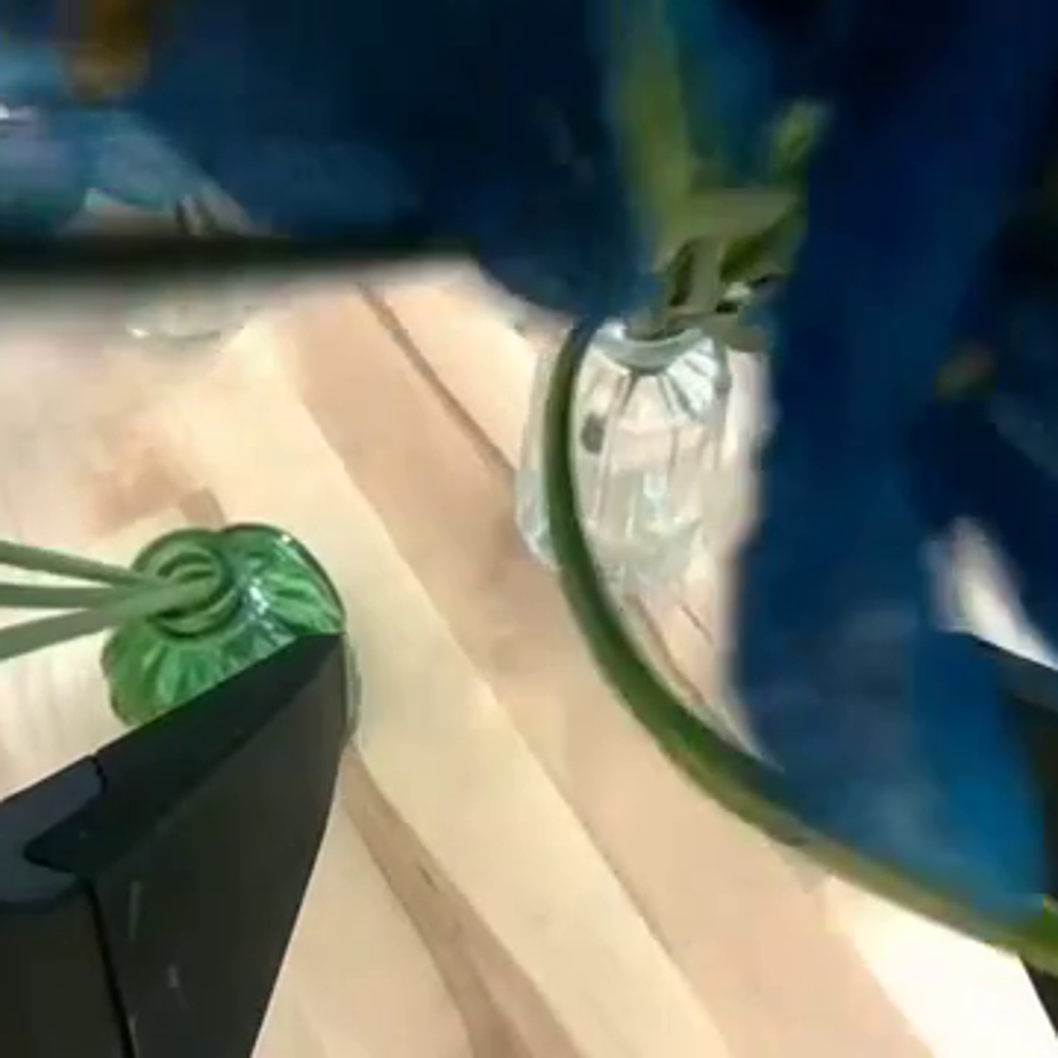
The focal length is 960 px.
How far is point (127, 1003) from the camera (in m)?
0.063
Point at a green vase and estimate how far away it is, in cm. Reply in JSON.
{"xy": [192, 648], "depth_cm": 23.9}
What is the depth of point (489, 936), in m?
0.261
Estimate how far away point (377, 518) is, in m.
0.331
